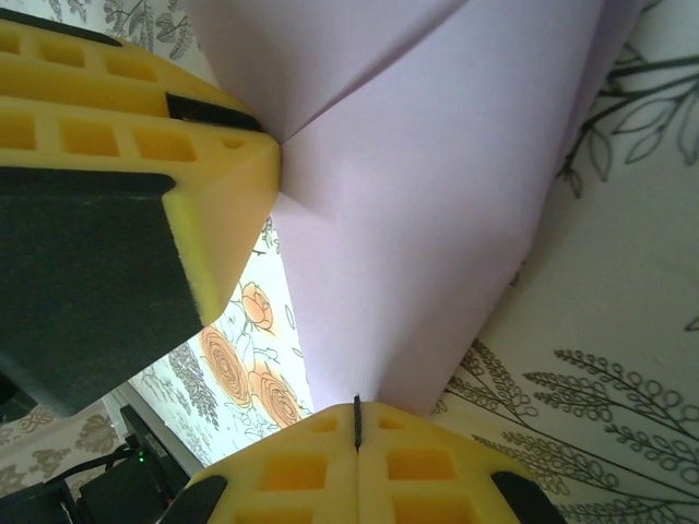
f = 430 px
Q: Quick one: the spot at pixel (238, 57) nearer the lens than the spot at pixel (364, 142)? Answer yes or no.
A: No
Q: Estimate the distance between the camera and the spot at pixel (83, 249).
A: Roughly 6.1 cm from the viewpoint.
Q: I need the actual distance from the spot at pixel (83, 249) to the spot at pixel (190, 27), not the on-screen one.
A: They're about 7.5 cm apart.
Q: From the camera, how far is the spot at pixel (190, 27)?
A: 10.9 cm, roughly.
